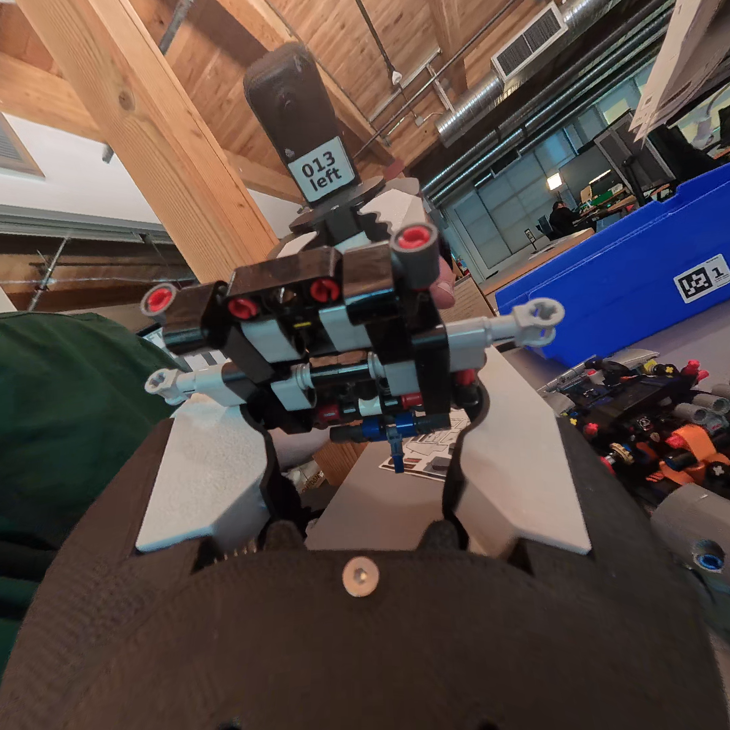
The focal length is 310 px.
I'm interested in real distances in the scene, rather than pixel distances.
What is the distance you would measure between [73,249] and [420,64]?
4.40m

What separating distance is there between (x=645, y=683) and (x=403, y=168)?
228.42 inches

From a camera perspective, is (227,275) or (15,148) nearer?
(227,275)

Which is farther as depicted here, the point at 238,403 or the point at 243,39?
the point at 243,39

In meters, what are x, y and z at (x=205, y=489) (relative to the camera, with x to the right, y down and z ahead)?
(-0.035, 0.027, 0.066)

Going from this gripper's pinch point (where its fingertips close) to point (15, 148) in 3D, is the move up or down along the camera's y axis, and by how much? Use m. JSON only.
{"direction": "up", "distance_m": 1.166}

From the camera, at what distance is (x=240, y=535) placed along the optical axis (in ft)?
0.22

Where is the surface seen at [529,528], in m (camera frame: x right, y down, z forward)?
(0.032, 0.032, 0.060)

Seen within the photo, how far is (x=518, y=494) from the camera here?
66 mm

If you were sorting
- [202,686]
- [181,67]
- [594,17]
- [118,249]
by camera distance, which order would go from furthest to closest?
[594,17]
[118,249]
[181,67]
[202,686]

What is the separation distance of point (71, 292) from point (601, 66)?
7747mm

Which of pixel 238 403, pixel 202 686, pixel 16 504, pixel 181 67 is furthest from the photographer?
pixel 181 67

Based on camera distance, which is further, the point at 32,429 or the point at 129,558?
the point at 32,429

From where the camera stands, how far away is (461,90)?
4155 millimetres

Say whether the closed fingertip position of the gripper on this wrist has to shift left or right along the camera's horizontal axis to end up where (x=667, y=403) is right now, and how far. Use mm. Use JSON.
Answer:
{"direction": "right", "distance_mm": 178}

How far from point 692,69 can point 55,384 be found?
0.52 meters

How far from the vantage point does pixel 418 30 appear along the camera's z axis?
332.0cm

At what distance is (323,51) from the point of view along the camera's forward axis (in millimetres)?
2938

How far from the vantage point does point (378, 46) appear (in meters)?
3.23

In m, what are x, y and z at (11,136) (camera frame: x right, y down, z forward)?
(-1.940, -1.254, 1.682)

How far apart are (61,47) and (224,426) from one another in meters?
1.20

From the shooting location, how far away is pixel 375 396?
3.90 inches

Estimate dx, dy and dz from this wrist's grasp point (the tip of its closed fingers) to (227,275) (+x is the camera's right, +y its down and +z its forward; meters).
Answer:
(-0.332, -0.202, 0.588)

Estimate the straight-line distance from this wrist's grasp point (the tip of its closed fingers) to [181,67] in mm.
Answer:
3523

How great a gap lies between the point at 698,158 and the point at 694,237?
7.357 feet

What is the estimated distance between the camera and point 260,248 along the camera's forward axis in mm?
757

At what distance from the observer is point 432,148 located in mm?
4909
